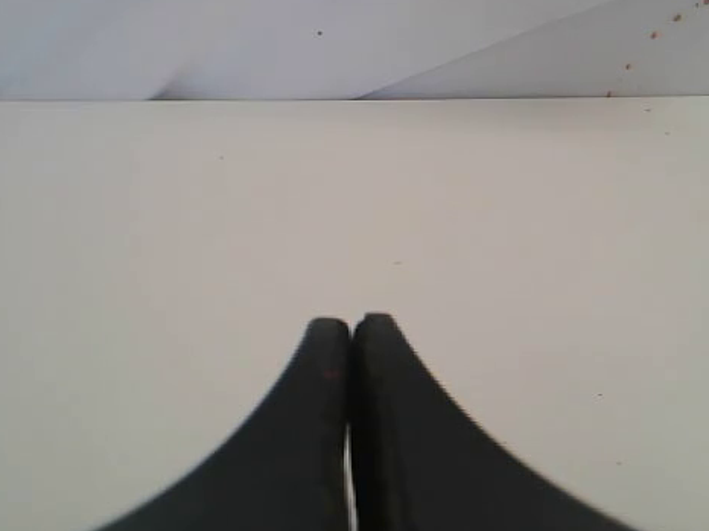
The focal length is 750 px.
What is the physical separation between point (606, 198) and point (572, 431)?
0.791ft

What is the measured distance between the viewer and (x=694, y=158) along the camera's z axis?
61.6 cm

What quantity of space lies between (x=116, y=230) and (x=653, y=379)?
1.106 ft

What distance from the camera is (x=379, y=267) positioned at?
47.3 cm

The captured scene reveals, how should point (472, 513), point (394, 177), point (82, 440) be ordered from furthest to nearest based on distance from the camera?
1. point (394, 177)
2. point (82, 440)
3. point (472, 513)

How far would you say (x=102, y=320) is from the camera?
16.65 inches

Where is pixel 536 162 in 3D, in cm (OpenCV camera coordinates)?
(14.6, -8.3, 60.0)

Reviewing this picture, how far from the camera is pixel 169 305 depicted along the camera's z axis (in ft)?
1.426

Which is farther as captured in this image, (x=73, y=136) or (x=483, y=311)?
(x=73, y=136)

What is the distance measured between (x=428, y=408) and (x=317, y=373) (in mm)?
20

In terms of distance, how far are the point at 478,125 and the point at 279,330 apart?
12.61 inches

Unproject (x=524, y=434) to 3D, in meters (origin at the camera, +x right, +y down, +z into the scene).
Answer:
(0.080, 0.079, 0.366)

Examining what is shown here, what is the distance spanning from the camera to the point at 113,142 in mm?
599

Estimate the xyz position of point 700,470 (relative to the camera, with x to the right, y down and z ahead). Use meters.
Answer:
(0.156, 0.092, 0.353)

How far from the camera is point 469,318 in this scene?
1.425 feet

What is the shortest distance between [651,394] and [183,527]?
365mm

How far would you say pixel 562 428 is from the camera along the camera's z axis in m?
0.371

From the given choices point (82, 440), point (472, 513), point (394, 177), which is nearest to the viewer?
point (472, 513)

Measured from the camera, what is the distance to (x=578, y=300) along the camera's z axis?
0.453 m

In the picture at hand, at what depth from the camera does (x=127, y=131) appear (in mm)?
615

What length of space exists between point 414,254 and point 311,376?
0.382 m

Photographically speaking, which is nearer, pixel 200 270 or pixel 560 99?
pixel 200 270
